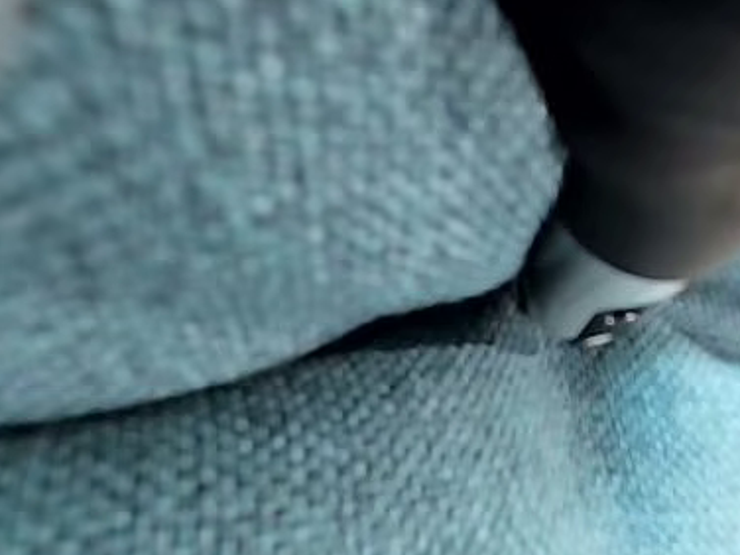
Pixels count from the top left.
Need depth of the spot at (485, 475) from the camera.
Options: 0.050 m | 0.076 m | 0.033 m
0.076 m
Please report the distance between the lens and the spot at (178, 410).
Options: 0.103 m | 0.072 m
0.072 m
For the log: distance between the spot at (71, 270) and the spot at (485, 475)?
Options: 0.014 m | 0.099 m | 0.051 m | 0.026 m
0.051 m
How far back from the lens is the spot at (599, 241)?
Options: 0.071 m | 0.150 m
0.071 m
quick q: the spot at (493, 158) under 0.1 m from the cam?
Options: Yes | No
Yes
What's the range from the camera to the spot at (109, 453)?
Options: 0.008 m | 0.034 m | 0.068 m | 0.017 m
0.068 m
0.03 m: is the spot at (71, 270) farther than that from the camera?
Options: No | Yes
Yes
